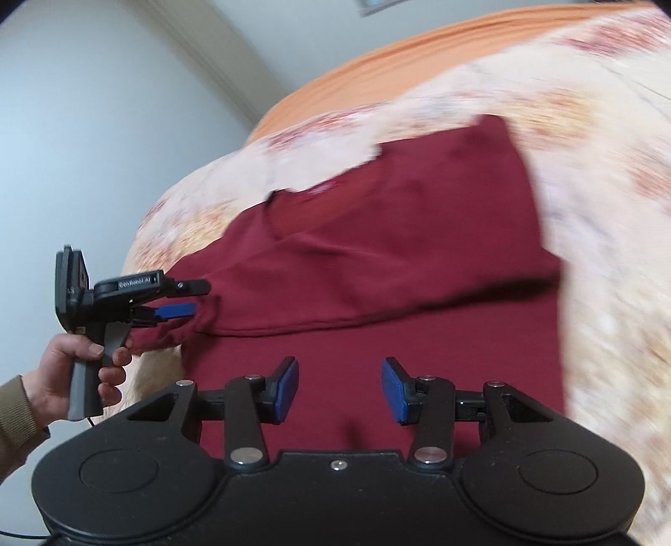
- camera depth of the surface at x=437, y=348: 21.0 centimeters
- camera depth of the surface at x=259, y=334: 31.1 centimeters
- camera depth of the surface at x=129, y=268: 58.0 centimeters
- camera depth of the surface at x=102, y=192: 118.4 centimeters
- camera depth of the surface at x=86, y=244: 108.9 centimeters
- camera depth of the surface at x=391, y=135: 35.3 centimeters
